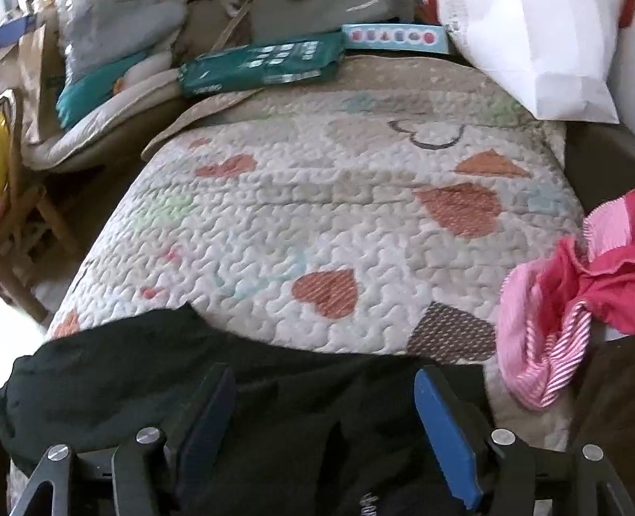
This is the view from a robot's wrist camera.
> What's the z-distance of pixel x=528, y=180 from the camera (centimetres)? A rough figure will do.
Somewhere near 36cm.
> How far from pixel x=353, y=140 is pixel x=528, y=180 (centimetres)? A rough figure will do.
The distance is about 25cm.
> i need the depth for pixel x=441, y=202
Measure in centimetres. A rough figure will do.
Estimated at 35cm.
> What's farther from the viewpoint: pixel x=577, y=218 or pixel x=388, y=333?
Pixel x=577, y=218 is the farther one.
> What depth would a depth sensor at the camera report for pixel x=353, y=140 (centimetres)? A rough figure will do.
That's 46cm.
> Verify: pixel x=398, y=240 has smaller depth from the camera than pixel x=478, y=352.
no
